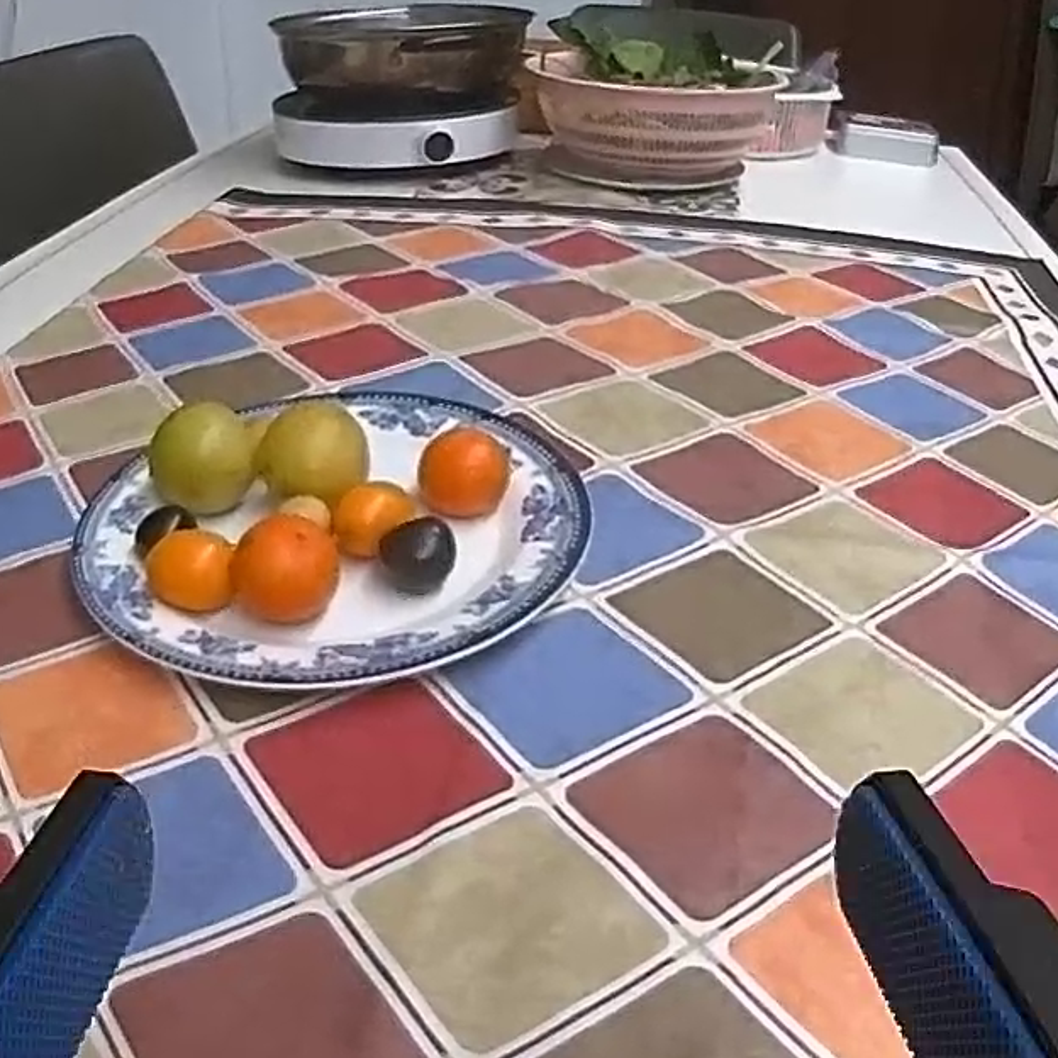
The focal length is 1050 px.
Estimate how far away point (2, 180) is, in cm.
98.4
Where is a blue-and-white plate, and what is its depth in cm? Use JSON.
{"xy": [521, 553], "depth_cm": 42.4}
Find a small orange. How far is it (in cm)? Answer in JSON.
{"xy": [285, 560], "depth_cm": 38.2}
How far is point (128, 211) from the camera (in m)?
0.91
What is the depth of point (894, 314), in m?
0.69
